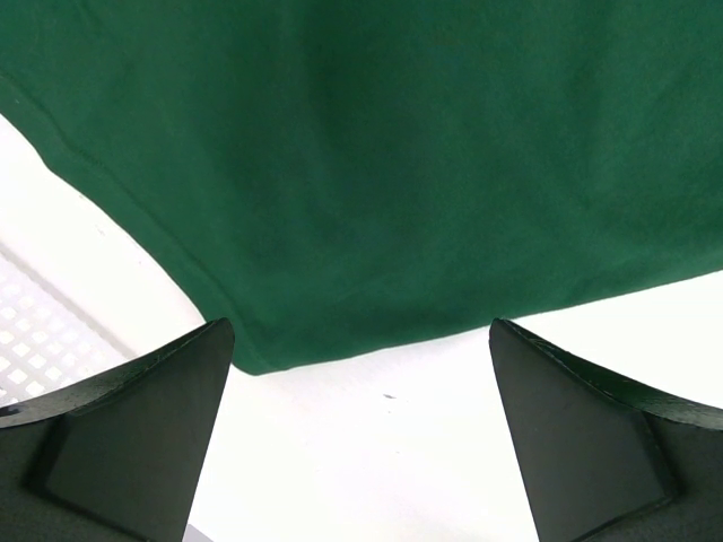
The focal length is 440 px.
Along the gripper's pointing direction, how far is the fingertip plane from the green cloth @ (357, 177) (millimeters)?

Approximately 77 mm.

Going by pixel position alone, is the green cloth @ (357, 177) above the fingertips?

Yes.

